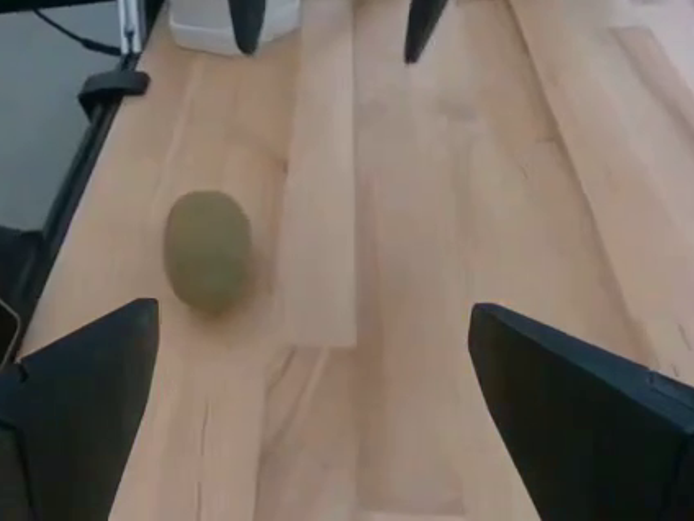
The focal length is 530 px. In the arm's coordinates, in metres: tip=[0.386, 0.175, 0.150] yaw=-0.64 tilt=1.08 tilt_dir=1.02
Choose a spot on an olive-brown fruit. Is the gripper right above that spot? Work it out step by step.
Olive-brown fruit: at (207, 248)
Going straight down, the gripper lands at: (358, 513)
Offset right in the picture ≈ -0.067 m
Offset up in the picture ≈ 0.120 m
Picture right, in the arm's axes = (cos(yaw), sin(yaw)) = (cos(-0.64), sin(-0.64)) = (0.802, -0.597)
Picture up, in the arm's axes = (-sin(yaw), cos(yaw)) = (0.597, 0.802)
Move = offset right · picture right + offset up · picture up = -0.067 · (0.802, -0.597) + 0.120 · (0.597, 0.802) = (0.018, 0.136) m
Target = tip + move = (0.386, 0.175) + (0.018, 0.136) = (0.404, 0.311) m
Length of the move = √(0.018² + 0.136²) = 0.137 m
Lined up (within 0.02 m)? 0.137 ≥ 0.02, so no
